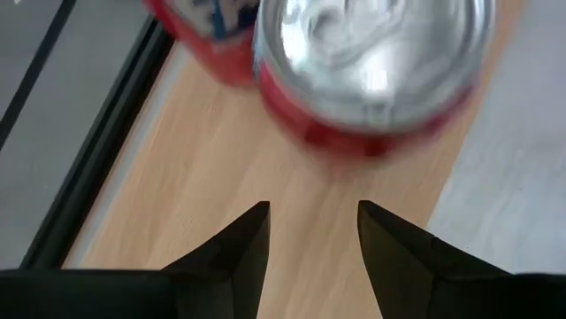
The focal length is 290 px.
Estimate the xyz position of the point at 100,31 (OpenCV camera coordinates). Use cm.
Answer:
(-83.7, -59.3, 128.0)

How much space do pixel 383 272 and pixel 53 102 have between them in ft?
5.33

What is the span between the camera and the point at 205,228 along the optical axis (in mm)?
186

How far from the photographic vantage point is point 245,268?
6.8 centimetres

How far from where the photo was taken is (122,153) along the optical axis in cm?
24.6

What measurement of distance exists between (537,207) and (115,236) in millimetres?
295

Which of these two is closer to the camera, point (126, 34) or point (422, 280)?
point (422, 280)

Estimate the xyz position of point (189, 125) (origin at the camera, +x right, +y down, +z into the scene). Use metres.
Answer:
(-0.066, -0.026, 0.196)

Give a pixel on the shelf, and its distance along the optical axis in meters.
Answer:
[221, 168], 0.189 meters

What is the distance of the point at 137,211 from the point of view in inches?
7.65

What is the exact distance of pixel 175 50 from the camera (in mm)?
251

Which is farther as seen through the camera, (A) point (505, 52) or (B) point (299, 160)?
(A) point (505, 52)

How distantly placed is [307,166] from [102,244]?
0.494ft

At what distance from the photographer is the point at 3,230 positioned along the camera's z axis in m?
1.22

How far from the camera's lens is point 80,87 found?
1262mm

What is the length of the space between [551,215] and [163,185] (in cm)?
27.0

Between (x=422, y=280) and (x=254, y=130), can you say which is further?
(x=254, y=130)

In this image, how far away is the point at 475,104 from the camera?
17.3cm
